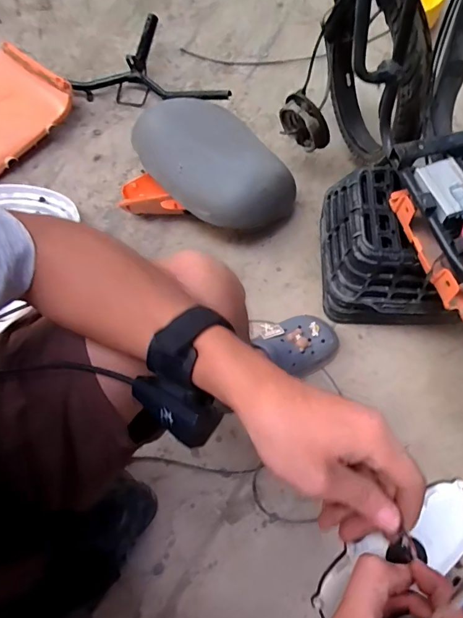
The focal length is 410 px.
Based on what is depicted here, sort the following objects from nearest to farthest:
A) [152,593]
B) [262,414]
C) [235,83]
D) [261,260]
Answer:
[262,414] → [152,593] → [261,260] → [235,83]

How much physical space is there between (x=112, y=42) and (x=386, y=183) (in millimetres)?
823

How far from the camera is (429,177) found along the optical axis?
576 mm

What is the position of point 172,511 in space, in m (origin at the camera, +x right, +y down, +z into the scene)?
(-0.088, 0.341, 0.718)

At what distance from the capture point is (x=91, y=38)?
1.111m

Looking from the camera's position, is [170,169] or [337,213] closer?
[337,213]

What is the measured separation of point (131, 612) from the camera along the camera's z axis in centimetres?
67.2

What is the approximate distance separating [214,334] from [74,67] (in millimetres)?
1045

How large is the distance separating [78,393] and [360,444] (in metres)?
0.251

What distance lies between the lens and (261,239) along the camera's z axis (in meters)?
0.908

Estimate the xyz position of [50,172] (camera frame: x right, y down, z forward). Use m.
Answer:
(-0.400, -0.318, 1.026)

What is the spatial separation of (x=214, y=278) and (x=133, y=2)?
112.4cm

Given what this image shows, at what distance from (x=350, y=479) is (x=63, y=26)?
1276 millimetres

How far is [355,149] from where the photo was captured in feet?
3.086

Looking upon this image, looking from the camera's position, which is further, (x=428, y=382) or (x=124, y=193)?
(x=124, y=193)

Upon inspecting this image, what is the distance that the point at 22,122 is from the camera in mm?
968

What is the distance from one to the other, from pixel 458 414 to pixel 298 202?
1.879ft

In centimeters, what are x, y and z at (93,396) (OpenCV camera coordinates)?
(-11.6, 7.7, 38.9)

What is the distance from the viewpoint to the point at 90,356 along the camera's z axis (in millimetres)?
370

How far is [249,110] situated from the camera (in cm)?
106.2

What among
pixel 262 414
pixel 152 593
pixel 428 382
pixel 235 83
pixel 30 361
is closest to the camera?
pixel 262 414

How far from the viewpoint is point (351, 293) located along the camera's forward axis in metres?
0.697

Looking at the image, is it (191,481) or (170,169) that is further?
(170,169)
